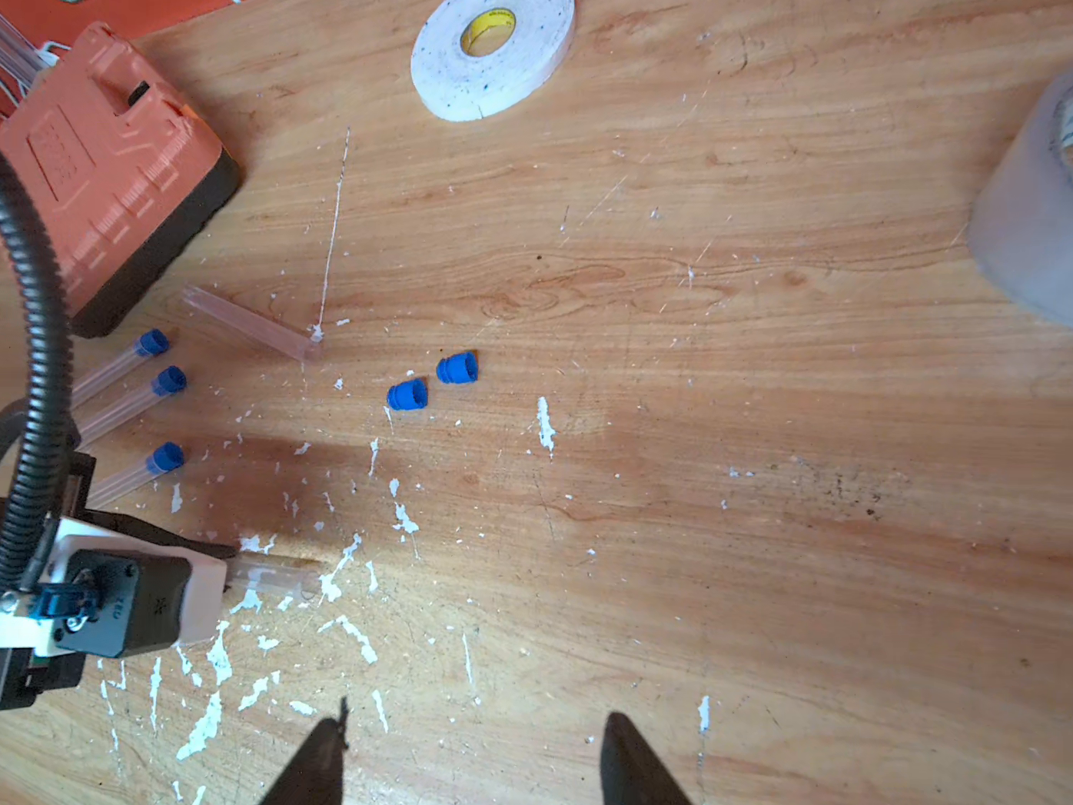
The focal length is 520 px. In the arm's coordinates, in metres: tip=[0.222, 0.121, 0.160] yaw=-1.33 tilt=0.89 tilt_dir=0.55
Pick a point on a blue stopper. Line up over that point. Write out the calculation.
Blue stopper: at (406, 395)
Where the gripper would land: (596, 701)
Error right in the image ≈ -0.093 m
Error up in the image ≈ 0.146 m
Image right, in the arm's axes = (cos(yaw), sin(yaw)) = (cos(-1.33), sin(-1.33)) = (0.238, -0.971)
Image up, in the arm's axes = (-sin(yaw), cos(yaw)) = (0.971, 0.238)
Move = error right × image right + error up × image up = -0.093 × (0.238, -0.971) + 0.146 × (0.971, 0.238) = (0.120, 0.125) m
Goal = tip + move = (0.222, 0.121) + (0.120, 0.125) = (0.342, 0.246) m
Distance to move = √(0.120² + 0.125²) = 0.173 m
Lined up already (within 0.02 m)? 0.173 ≥ 0.02, so no
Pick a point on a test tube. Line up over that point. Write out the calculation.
Test tube: at (170, 382)
Where the gripper would land: (596, 701)
Error right in the image ≈ -0.284 m
Error up in the image ≈ 0.188 m
Image right, in the arm's axes = (cos(yaw), sin(yaw)) = (cos(-1.33), sin(-1.33)) = (0.238, -0.971)
Image up, in the arm's axes = (-sin(yaw), cos(yaw)) = (0.971, 0.238)
Move = error right × image right + error up × image up = -0.284 × (0.238, -0.971) + 0.188 × (0.971, 0.238) = (0.115, 0.321) m
Goal = tip + move = (0.222, 0.121) + (0.115, 0.321) = (0.337, 0.442) m
Distance to move = √(0.115² + 0.321²) = 0.341 m
Lined up already (within 0.02 m)? 0.341 ≥ 0.02, so no
